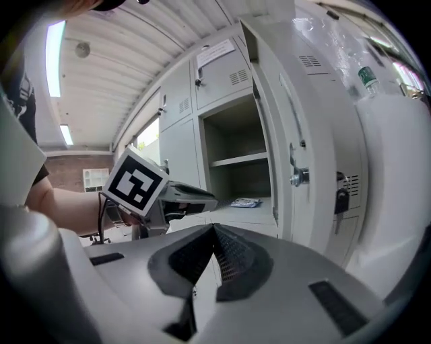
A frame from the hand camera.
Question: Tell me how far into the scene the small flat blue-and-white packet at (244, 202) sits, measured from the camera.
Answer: It's about 0.418 m away.

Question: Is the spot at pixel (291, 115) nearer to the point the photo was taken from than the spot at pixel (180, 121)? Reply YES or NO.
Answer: YES

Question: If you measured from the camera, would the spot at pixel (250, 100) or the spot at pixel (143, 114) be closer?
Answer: The spot at pixel (250, 100) is closer to the camera.

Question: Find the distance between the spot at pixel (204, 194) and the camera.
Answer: I'd say 0.213 m.

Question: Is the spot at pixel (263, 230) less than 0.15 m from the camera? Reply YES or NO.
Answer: NO

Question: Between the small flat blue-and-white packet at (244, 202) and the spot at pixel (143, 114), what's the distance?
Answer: ~2.537 m

